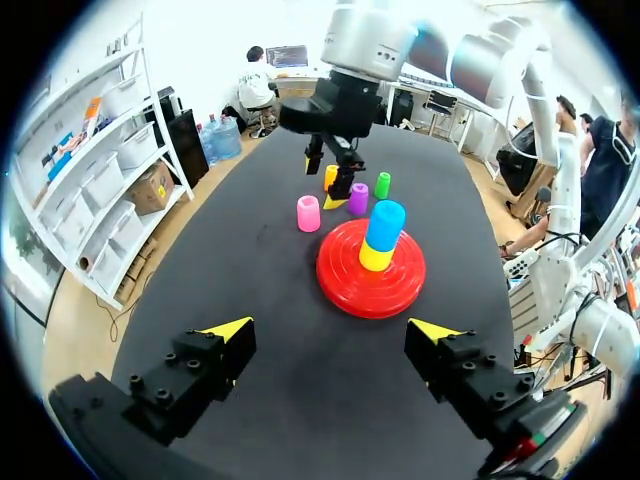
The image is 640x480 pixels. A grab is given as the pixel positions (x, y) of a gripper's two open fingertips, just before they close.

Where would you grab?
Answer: [[371, 184], [392, 190]]

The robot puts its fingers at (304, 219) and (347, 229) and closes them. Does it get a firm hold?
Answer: No

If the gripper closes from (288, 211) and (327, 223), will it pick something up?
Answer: Yes

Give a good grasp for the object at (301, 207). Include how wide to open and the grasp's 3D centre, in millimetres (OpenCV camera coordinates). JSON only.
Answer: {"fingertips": [[291, 216], [325, 215]], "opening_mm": 58, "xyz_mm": [-36, -49, 359]}

